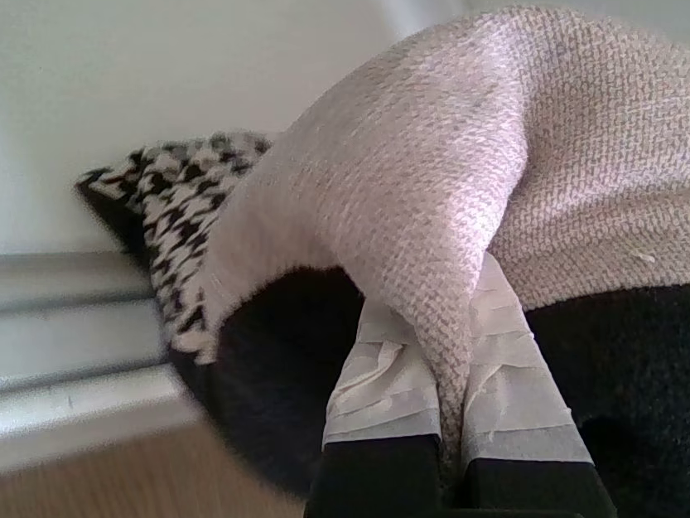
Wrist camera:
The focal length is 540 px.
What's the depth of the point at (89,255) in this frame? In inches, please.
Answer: around 16.2in
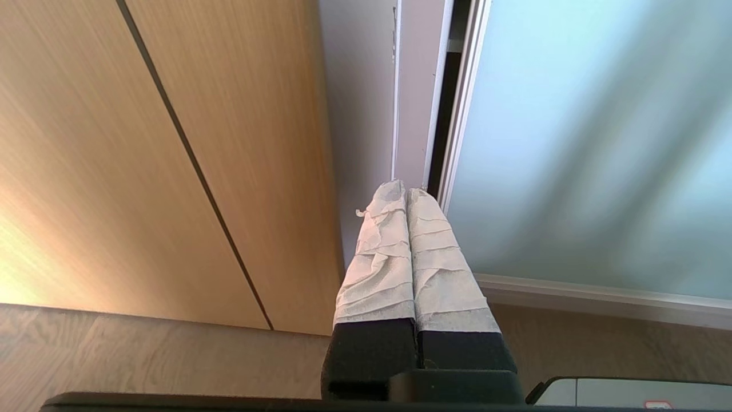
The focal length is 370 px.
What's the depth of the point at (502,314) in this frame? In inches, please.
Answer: around 33.2in
